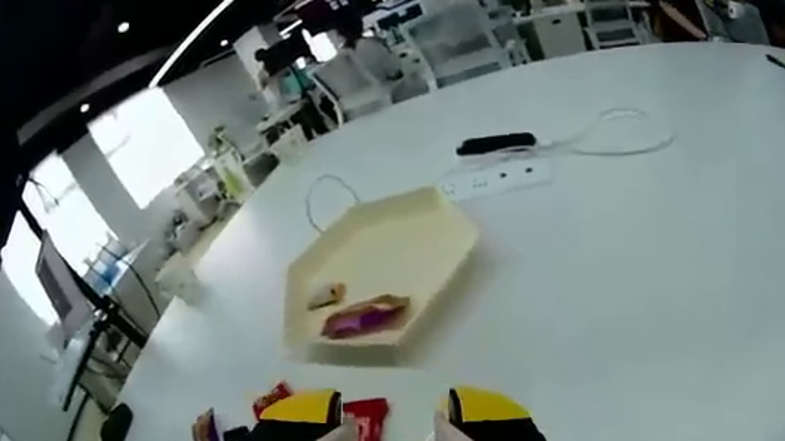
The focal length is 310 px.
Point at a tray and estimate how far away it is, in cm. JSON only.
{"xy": [413, 226], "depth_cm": 34.6}
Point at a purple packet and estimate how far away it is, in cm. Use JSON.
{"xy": [361, 317], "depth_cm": 25.2}
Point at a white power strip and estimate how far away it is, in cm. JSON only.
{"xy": [494, 181], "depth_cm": 35.4}
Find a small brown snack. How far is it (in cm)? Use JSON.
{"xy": [328, 296], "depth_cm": 31.1}
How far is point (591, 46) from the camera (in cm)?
177.8
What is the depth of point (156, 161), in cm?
377.1
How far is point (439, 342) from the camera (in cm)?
23.0
